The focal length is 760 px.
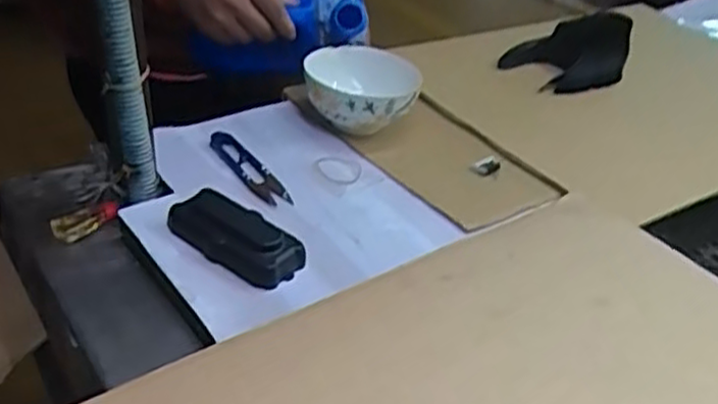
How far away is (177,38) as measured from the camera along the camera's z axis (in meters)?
0.856

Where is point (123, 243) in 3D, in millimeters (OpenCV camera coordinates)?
(-191, 34, 616)

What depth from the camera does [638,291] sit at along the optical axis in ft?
1.467

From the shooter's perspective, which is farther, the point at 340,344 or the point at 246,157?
the point at 246,157

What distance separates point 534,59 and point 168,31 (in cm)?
42.7

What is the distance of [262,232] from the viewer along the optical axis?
56.4 centimetres

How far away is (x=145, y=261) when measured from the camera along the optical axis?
23.21 inches

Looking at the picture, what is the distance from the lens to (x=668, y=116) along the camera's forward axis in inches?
32.53

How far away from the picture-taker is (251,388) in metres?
0.355

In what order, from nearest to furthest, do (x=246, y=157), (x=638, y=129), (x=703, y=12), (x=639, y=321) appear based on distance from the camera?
(x=639, y=321), (x=246, y=157), (x=638, y=129), (x=703, y=12)

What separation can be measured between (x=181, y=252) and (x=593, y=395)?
328 mm

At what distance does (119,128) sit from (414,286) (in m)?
0.290

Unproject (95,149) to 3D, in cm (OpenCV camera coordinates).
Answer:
(-22.8, -4.5, 65.3)

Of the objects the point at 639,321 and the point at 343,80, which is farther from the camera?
the point at 343,80

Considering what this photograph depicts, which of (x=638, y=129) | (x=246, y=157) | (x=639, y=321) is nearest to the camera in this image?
(x=639, y=321)

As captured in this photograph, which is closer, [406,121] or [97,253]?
[97,253]

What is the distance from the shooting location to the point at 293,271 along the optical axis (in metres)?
0.565

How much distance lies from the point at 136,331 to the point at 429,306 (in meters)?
0.232

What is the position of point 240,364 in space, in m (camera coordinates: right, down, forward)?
(-0.057, 0.079, 0.366)

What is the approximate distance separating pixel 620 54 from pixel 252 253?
0.582m

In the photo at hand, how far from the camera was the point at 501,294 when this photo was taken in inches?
17.13

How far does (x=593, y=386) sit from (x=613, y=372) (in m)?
0.017

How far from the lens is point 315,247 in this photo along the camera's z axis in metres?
0.588
